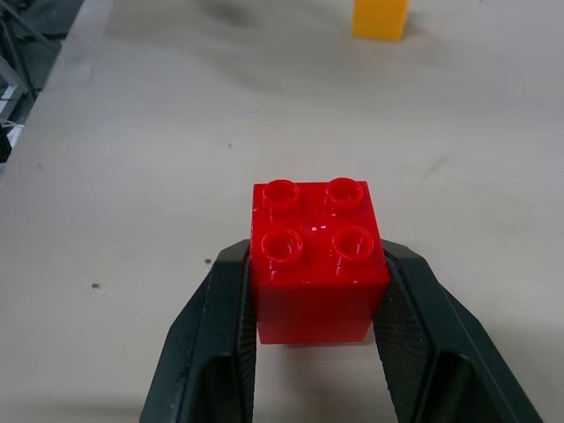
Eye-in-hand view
Query: How long is it, the red cube @ (x=314, y=255)? Use a full sentence.
Result: End to end, the red cube @ (x=314, y=255) spans about 4.4cm.
Query: To pick up the red cube @ (x=314, y=255), how wide is it across? Use a full sentence.
Result: Edge to edge, the red cube @ (x=314, y=255) spans 2.9cm.
